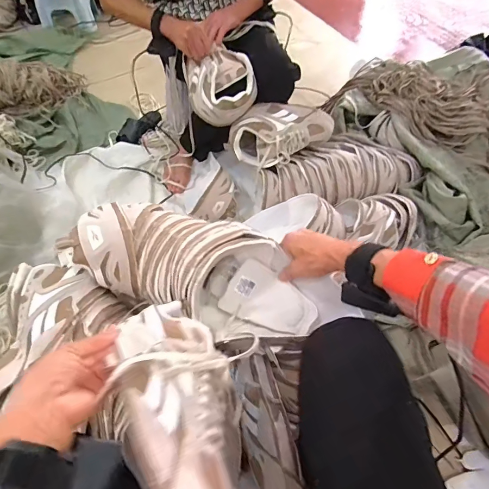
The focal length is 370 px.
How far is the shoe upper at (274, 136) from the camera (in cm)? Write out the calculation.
Opposite edges: (236, 158), (326, 113)
Actual span ~ 26.5 cm
Span in pixels = sqrt((326 - 236)**2 + (158 - 113)**2) = 101 px
Depth = focal length * actual span / span in pixels = 370 * 26.5 / 101 = 97.1 cm
